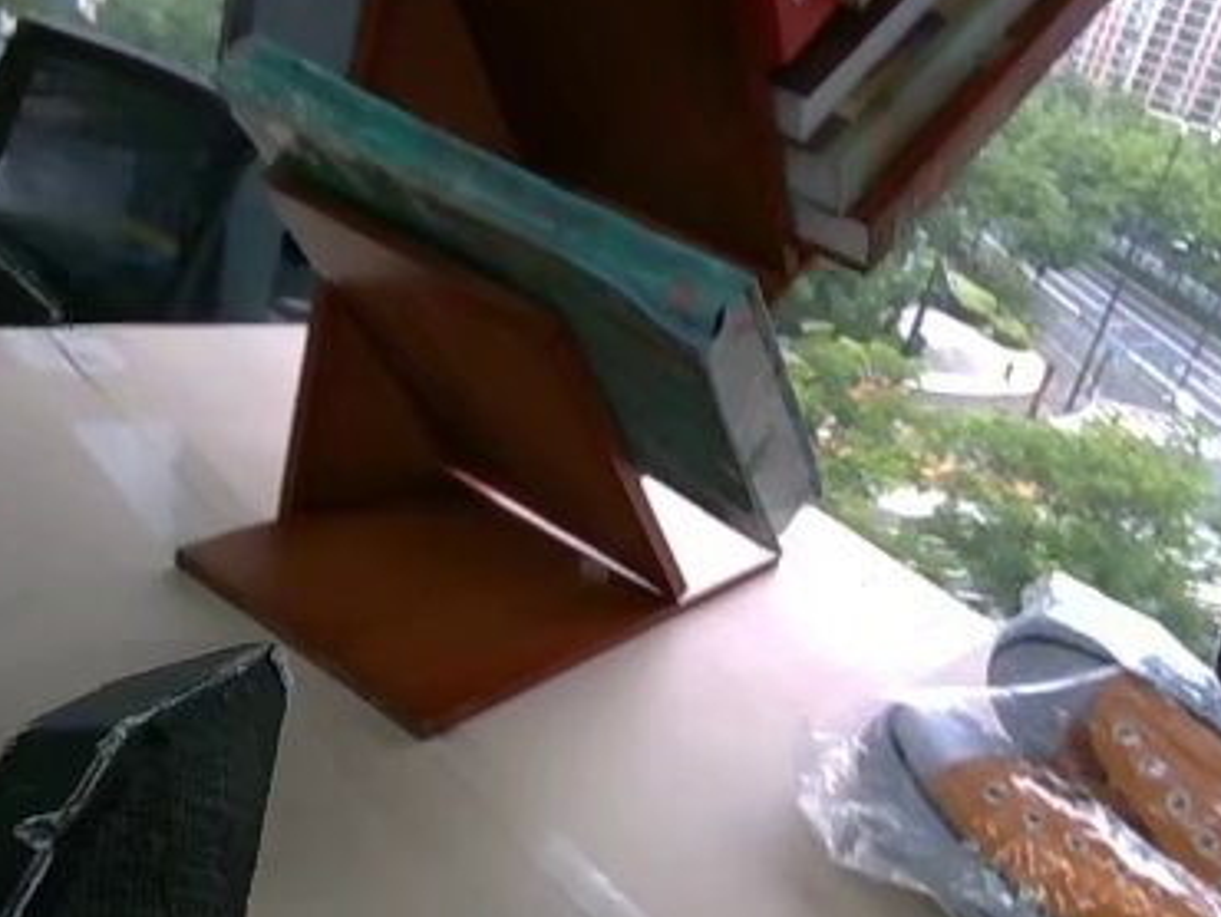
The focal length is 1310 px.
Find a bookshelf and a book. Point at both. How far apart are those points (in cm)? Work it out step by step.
Bookshelf: at (473, 483), depth ~ 68.5 cm
Book: at (556, 272), depth ~ 42.7 cm
Difference in the image plane ~ 8.3 cm
Depth difference = 68.5 - 42.7 = 25.8 cm
Total distance = sqrt(difference in the image plane**2 + depth difference**2) = sqrt(8.3**2 + 25.8**2) = 27.1 cm
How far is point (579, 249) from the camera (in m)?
0.407
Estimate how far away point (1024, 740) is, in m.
0.495
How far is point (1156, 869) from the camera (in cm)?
43.8
